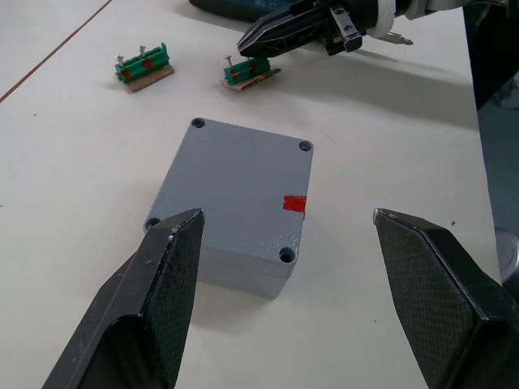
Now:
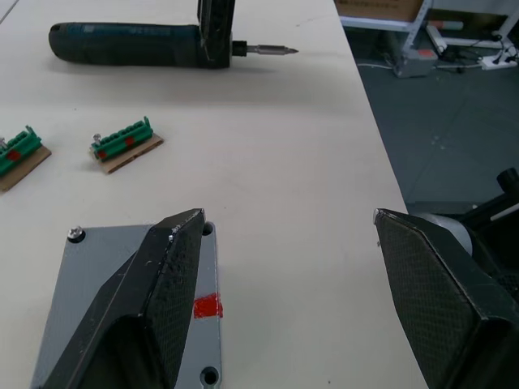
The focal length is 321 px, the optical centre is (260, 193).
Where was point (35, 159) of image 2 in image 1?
[161, 73]
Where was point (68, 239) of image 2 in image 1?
[192, 124]
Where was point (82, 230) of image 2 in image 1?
[203, 120]
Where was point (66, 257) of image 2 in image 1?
[187, 136]
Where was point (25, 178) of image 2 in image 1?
[150, 86]
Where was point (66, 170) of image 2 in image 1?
[183, 88]
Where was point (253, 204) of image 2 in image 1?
[339, 157]
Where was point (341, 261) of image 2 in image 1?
hidden
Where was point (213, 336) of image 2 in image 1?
[296, 227]
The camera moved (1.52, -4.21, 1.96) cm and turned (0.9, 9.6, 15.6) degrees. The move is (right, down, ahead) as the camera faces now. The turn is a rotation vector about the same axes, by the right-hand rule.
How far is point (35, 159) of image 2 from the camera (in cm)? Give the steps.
Match in image 1: (161, 73)
Lens distortion: small
Corrected for the turn = (161, 73) rotated by (-0.9, -9.6, -15.6) degrees = (68, 110)
Parallax in y = 110 − 159 = -49 px
Pixels from centre = 110 − 193 = -83 px
Depth = (focal length × move down − pixels from centre × move ahead) ÷ parallax = (321 × (-4.21) − (-83) × 1.96) ÷ (-49) = (-1351.41 − (-162.68)) ÷ (-49) = -1188.73 ÷ (-49) = 24.3 cm
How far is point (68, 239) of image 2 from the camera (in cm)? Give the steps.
Match in image 1: (192, 124)
Lens distortion: small
Corrected for the turn = (192, 124) rotated by (-0.9, -9.6, -15.6) degrees = (117, 155)
Parallax in y = 155 − 239 = -84 px
Pixels from centre = 155 − 193 = -38 px
Depth = (focal length × move down − pixels from centre × move ahead) ÷ parallax = (321 × (-4.21) − (-38) × 1.96) ÷ (-84) = (-1351.41 − (-74.48)) ÷ (-84) = -1276.93 ÷ (-84) = 15.2 cm
